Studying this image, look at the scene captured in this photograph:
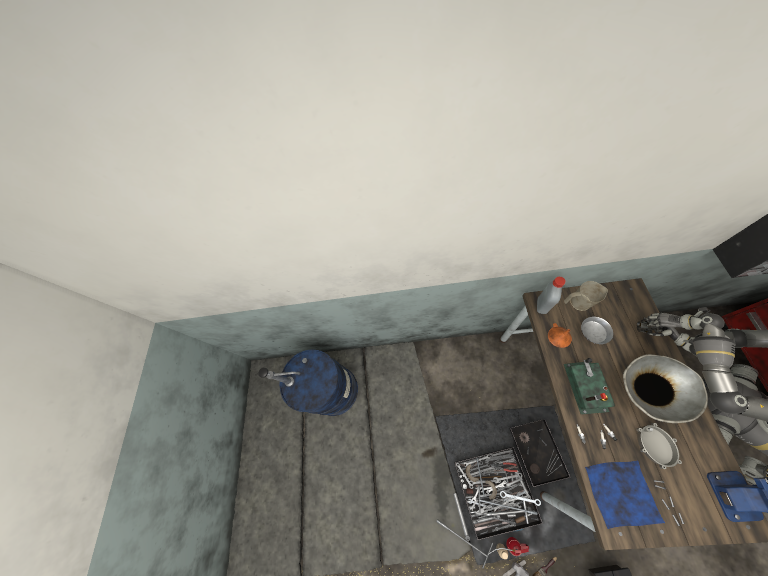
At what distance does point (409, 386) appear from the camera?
2360 mm

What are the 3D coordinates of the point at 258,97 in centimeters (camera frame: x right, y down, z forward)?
(-27.4, -41.5, 65.1)

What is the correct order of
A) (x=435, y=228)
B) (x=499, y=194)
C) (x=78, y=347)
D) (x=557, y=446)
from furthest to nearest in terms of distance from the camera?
1. (x=557, y=446)
2. (x=78, y=347)
3. (x=435, y=228)
4. (x=499, y=194)

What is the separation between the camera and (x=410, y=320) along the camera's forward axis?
6.686 feet

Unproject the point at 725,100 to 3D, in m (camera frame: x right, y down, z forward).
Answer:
(0.853, -0.468, 0.747)

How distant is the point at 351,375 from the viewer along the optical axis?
2.360 meters

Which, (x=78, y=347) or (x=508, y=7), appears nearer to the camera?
(x=508, y=7)

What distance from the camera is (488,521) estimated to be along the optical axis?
193.4cm

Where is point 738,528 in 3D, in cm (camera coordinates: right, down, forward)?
(141.3, 95.9, 119.1)

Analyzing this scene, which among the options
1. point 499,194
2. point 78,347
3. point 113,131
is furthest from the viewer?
point 78,347

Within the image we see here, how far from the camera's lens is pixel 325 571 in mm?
1949

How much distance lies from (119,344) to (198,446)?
2.808 feet

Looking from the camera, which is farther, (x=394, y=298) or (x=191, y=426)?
(x=191, y=426)

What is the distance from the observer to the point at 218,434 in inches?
83.24

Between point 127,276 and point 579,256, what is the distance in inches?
79.22

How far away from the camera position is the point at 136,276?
4.142 ft

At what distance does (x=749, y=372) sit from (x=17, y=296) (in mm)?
3487

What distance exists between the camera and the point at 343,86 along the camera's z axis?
0.645 metres

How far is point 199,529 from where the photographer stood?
1.840 metres

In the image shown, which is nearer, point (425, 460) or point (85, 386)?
point (85, 386)

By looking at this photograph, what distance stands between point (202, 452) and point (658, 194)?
271.6 cm

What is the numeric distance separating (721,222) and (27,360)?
2.828 meters

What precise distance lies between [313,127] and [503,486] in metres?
2.345
